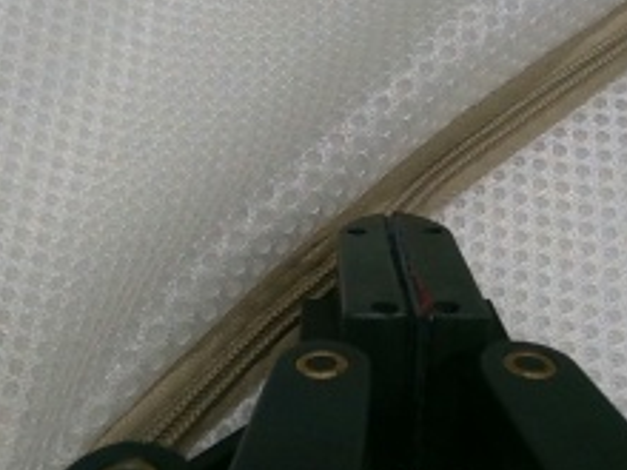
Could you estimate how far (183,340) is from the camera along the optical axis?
103 millimetres

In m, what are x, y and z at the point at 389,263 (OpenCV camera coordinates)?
(0.011, 0.004, 0.092)

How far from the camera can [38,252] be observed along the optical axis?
126mm

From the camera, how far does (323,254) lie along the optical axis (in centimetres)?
11.5

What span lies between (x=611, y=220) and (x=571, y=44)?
4.3 centimetres

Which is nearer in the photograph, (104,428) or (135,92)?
(104,428)

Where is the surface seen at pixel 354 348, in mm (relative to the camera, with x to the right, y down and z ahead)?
(5, 14, 74)

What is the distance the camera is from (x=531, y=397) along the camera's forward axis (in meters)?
0.065

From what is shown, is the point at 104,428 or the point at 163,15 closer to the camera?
the point at 104,428

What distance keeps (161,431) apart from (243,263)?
0.100 ft

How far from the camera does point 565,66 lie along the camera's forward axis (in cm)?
13.8

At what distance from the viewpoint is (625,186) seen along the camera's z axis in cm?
12.9

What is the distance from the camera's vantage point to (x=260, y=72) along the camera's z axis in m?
0.143

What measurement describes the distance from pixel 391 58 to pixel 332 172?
2.7cm

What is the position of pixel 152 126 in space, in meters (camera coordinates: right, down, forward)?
(-0.037, -0.025, 0.144)

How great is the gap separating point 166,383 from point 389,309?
0.041 meters

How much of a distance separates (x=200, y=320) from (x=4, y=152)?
71mm

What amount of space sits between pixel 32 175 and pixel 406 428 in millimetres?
102

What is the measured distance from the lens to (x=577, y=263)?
0.120 m

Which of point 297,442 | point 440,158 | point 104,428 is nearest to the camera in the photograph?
point 297,442

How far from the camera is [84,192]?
0.137 meters

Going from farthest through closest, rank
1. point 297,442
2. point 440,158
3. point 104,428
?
point 440,158 > point 104,428 > point 297,442
